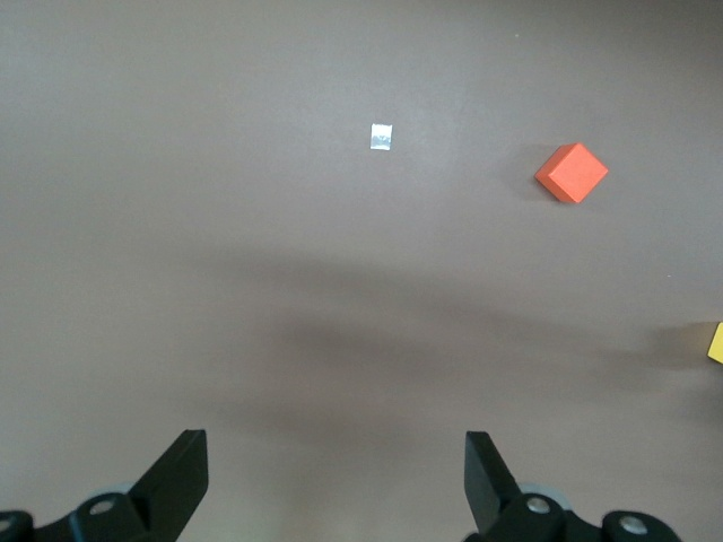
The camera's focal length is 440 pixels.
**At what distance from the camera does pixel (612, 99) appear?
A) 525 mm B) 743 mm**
A

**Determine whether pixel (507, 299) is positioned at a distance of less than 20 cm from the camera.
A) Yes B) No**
B

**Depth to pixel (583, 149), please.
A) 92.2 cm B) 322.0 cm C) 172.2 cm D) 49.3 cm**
D

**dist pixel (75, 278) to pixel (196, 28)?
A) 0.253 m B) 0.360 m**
B

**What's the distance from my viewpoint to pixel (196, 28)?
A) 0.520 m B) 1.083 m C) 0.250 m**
A

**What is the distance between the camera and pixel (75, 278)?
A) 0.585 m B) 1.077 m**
A

